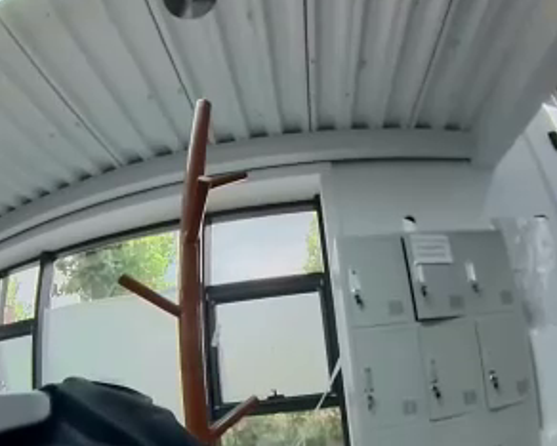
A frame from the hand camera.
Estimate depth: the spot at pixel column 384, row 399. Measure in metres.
Around 0.964 m.
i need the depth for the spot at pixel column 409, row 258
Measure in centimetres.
Around 124.6 cm.
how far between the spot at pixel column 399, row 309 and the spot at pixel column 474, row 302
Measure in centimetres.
Around 37.6 cm.
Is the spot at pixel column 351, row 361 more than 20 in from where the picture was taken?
Yes.
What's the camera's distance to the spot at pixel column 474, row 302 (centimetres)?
Around 111.0 cm.
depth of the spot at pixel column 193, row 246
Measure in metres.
Around 0.423 m.
